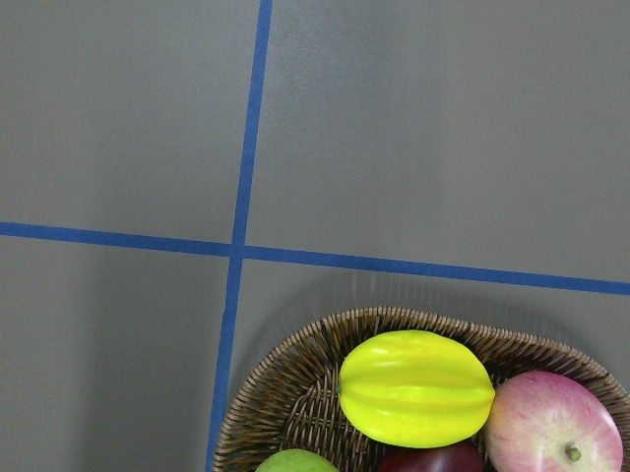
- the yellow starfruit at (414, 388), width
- The true width of the yellow starfruit at (414, 388) is 3.9 inches.
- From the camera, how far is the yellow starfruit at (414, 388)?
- The distance between the lens and the yellow starfruit at (414, 388) is 11.3 inches.
